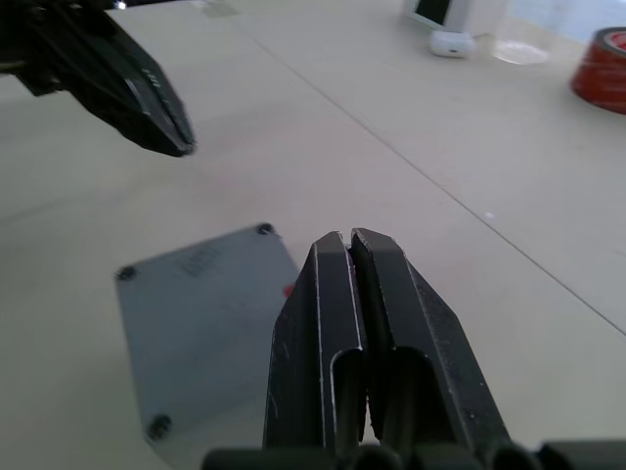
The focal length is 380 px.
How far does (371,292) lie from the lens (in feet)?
0.228

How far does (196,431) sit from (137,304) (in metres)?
0.053

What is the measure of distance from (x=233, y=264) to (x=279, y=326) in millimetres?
100

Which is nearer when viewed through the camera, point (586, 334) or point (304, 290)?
point (304, 290)

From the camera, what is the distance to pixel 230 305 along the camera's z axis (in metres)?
0.149

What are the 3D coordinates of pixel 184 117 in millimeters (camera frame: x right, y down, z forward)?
(-49, -44, 146)

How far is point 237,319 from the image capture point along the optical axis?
5.68 inches

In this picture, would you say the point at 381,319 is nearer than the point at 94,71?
Yes

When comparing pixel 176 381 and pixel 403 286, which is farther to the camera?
pixel 176 381

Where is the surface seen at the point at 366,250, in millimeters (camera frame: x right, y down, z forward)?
(10, 3, 77)

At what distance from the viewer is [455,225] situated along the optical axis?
0.864ft

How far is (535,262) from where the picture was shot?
243 millimetres

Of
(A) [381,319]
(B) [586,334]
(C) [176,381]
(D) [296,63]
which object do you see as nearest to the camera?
(A) [381,319]

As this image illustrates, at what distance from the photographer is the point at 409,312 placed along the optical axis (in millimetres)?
64

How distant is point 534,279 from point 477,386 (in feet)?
0.674

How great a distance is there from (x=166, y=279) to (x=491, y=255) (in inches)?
7.64

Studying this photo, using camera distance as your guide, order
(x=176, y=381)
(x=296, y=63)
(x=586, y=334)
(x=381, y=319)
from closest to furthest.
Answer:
(x=381, y=319) < (x=176, y=381) < (x=586, y=334) < (x=296, y=63)

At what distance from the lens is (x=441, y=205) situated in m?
0.278

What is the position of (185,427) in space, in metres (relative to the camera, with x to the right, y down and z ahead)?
(-0.040, 0.060, 0.119)

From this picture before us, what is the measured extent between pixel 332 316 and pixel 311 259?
0.016 meters

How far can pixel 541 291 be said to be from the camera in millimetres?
227

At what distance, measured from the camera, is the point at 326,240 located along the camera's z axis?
0.083 metres
